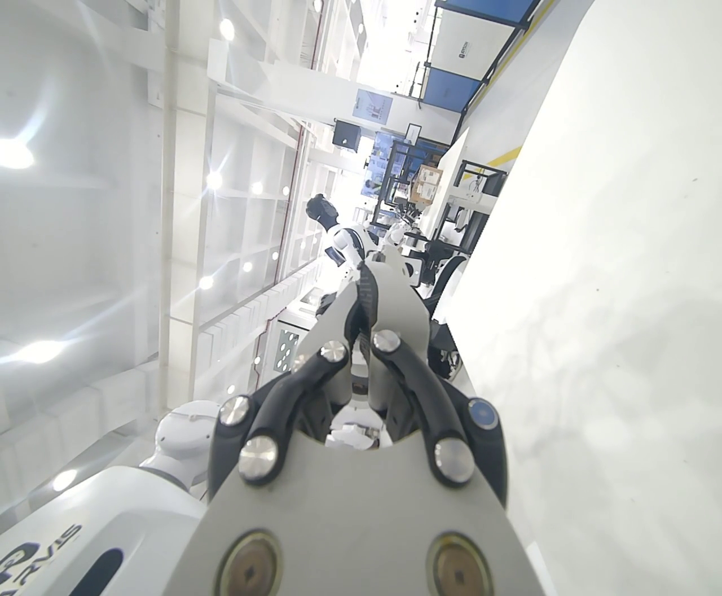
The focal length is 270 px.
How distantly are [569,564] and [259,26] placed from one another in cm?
650.8

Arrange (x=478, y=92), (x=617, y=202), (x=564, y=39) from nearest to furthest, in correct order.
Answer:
1. (x=617, y=202)
2. (x=564, y=39)
3. (x=478, y=92)

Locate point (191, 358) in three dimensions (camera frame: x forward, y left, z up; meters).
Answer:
(4.533, 3.149, -1.324)

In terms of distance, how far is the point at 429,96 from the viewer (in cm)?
402.5

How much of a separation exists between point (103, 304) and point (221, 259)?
1.859 metres

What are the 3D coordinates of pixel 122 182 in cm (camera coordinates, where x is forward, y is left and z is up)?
(354.5, 346.3, 145.2)

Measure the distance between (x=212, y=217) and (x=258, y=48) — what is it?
316.3cm

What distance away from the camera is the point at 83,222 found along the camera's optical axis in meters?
3.232

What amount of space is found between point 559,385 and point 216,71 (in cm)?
564.8

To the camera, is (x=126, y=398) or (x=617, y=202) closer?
(x=617, y=202)

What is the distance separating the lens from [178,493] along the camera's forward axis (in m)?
0.351

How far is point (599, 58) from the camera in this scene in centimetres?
31.8

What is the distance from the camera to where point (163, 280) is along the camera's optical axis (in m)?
4.245

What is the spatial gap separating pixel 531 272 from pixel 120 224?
5123 mm

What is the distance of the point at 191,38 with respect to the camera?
3.531m

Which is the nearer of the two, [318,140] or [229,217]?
[229,217]

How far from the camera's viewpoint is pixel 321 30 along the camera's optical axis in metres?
5.059

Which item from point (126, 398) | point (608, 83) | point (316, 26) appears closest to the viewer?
point (608, 83)

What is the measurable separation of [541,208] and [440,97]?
4.687 m

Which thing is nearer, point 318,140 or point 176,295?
point 176,295

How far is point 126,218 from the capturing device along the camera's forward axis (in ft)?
12.163

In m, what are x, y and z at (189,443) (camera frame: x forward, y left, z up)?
(0.447, 0.316, -0.283)

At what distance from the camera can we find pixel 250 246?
18.510 feet
